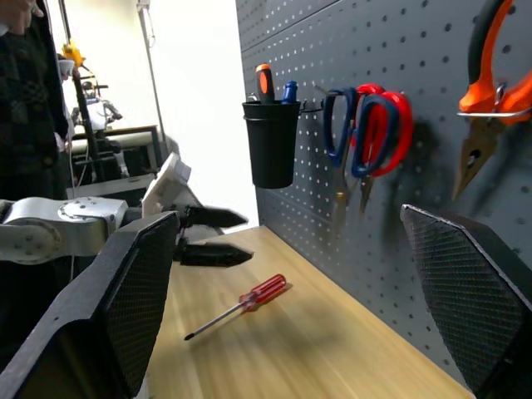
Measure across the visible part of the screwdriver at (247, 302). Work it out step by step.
Actual span ~ 17.4 cm
Edge pixels: (185, 340), (285, 280)
Span in pixels = sqrt((285 - 185)**2 + (340 - 280)**2) = 117 px
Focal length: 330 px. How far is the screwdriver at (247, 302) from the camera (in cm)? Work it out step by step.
Depth = focal length * actual span / span in pixels = 330 * 17.4 / 117 = 49.1 cm
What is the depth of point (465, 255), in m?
0.073
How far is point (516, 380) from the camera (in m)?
0.063
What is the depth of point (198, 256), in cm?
38.3
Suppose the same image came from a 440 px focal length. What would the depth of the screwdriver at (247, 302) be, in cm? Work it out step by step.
Depth = focal length * actual span / span in pixels = 440 * 17.4 / 117 = 65.4 cm
